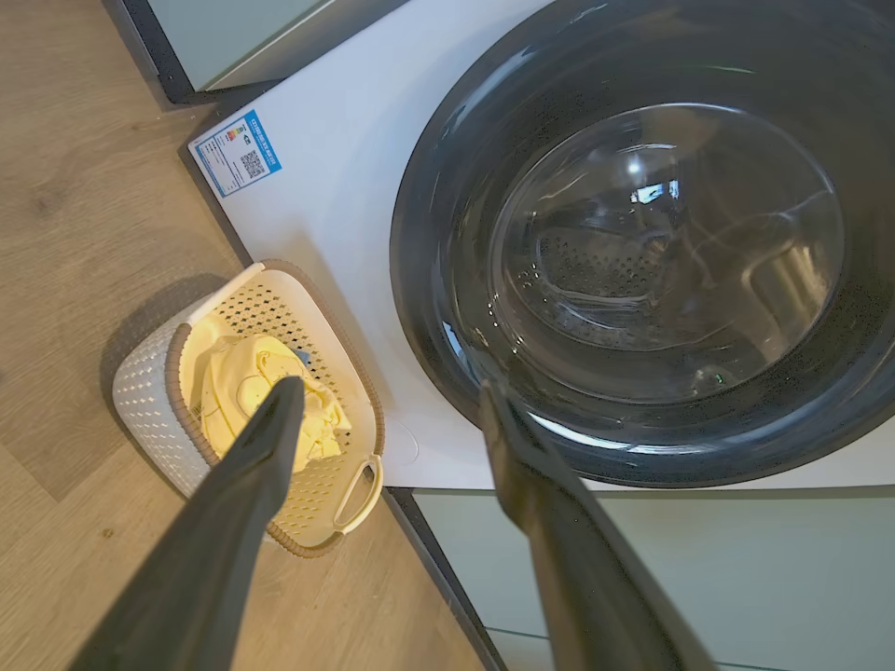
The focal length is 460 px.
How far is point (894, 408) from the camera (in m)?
0.367
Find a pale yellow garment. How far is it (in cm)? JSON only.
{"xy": [254, 360], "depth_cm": 51.5}
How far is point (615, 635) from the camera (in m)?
0.054
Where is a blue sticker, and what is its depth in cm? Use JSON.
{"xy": [237, 155], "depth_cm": 55.1}
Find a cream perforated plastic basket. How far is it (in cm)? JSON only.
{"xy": [266, 304], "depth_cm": 55.8}
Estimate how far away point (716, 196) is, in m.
0.382
